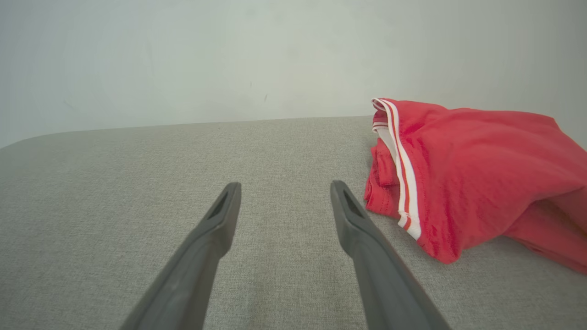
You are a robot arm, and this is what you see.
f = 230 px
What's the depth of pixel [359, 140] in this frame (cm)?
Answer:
roughly 30.9 centimetres
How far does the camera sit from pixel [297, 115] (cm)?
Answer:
roughly 56.2 centimetres
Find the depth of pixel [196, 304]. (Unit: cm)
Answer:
roughly 6.2 centimetres
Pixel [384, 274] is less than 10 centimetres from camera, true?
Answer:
yep
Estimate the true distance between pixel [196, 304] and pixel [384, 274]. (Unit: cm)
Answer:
roughly 5.5 centimetres
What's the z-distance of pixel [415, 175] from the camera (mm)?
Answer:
roughly 177 millimetres
